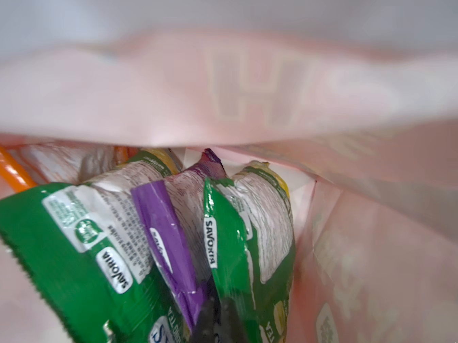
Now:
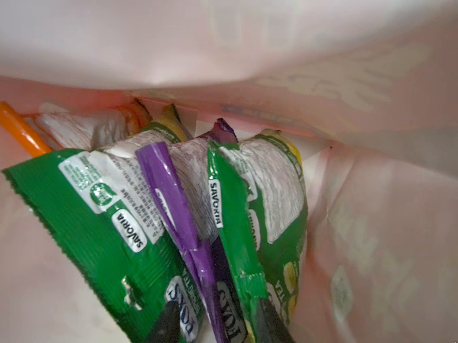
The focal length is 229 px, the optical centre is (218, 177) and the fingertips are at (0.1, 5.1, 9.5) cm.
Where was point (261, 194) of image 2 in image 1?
[256, 233]
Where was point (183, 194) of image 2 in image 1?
[182, 234]
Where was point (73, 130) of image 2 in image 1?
[60, 162]
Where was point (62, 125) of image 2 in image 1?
[49, 157]
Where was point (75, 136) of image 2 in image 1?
[61, 169]
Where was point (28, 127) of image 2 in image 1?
[12, 160]
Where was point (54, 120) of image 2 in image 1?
[40, 152]
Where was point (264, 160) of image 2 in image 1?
[257, 197]
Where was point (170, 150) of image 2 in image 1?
[165, 186]
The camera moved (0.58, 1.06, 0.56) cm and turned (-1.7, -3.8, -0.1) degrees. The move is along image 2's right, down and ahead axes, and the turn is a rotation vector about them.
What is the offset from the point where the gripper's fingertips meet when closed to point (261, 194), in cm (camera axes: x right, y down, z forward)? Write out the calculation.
Match in image 1: (256, 233)
Lens distortion: small, but non-square pixels can throw off triangulation
Estimated depth ~ 11.2 cm
Right of the camera = (x - centre x) * depth / focal length = (261 - 218) * 11.2 / 229 = 2.1 cm
Down from the camera = (y - centre y) * depth / focal length = (194 - 177) * 11.2 / 229 = 0.8 cm
Offset = (right, down, depth) - fingertips = (2.1, 0.8, 11.2) - (0.1, 5.1, 9.5) = (2.0, -4.3, 1.7) cm
Between the fingers? no
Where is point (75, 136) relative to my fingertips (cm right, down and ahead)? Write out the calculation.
Match in image 1: (61, 169)
Lens distortion: small, but non-square pixels can throw off triangulation
Estimated depth ~ 13.6 cm
Right of the camera = (x - centre x) * depth / focal length = (75 - 218) * 13.6 / 229 = -8.5 cm
Down from the camera = (y - centre y) * depth / focal length = (136 - 177) * 13.6 / 229 = -2.4 cm
Offset = (right, down, depth) - fingertips = (-8.5, -2.4, 13.6) - (0.1, 5.1, 9.5) = (-8.6, -7.5, 4.1) cm
Between the fingers? no
